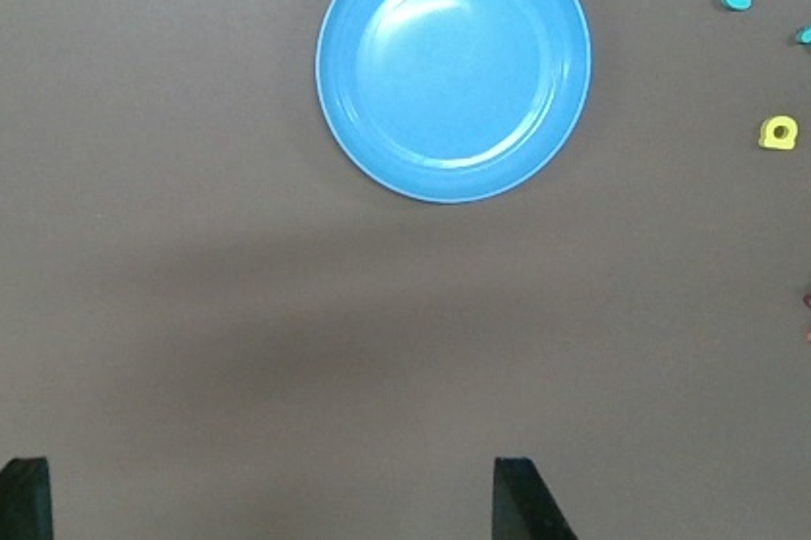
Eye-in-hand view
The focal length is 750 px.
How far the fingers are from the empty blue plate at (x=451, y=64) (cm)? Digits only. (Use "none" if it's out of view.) 43
